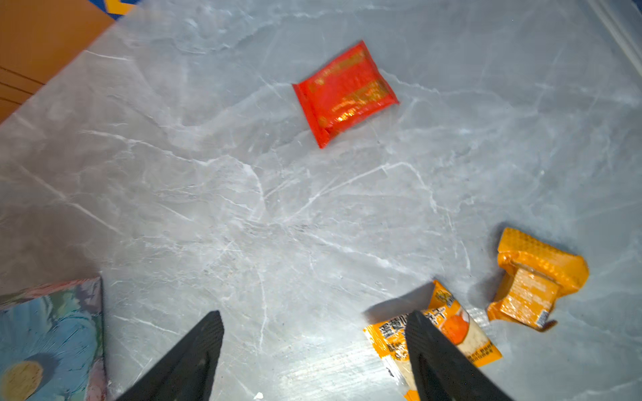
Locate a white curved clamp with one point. I can't spot any white curved clamp.
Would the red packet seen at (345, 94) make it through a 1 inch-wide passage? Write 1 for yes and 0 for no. 0
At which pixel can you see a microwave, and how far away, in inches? I'd need a view that shows the microwave, and this one doesn't.
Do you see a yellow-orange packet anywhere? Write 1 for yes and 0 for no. 1
